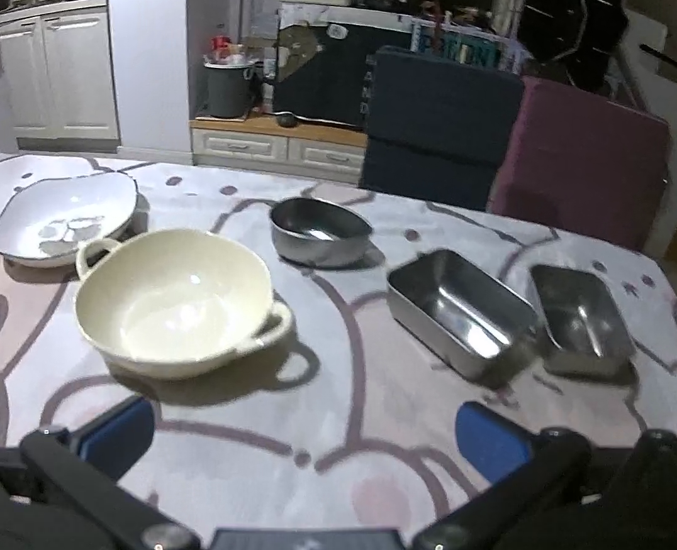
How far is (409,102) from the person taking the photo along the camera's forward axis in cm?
114.7

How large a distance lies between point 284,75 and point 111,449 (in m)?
2.200

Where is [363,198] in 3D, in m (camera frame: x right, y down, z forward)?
(0.035, -0.103, 0.623)

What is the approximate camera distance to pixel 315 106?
2.120 m

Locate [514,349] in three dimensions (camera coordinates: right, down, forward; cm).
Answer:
(17.2, 7.1, 42.7)

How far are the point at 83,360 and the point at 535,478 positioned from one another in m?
0.387

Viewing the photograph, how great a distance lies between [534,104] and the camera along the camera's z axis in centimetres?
166.1

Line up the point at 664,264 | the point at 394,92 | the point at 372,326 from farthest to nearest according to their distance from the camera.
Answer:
the point at 664,264 → the point at 394,92 → the point at 372,326

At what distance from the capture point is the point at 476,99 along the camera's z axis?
43.01 inches

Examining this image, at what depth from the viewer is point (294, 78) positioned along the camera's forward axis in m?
2.055

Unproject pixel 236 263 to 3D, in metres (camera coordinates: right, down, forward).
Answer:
(-0.093, -0.011, 0.420)

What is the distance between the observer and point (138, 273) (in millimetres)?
404

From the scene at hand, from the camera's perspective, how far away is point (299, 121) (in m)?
2.193

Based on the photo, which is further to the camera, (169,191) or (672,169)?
(672,169)

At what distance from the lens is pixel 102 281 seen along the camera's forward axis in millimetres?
368

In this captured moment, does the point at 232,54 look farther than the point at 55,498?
Yes

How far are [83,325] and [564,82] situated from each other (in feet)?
6.721

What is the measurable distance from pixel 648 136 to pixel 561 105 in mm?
481

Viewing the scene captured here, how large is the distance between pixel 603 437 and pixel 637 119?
1.874m

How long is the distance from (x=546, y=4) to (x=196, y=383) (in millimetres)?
1959

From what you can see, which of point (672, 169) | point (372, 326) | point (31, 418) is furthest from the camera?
point (672, 169)

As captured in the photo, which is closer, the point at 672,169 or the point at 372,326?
the point at 372,326

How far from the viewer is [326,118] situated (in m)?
2.145
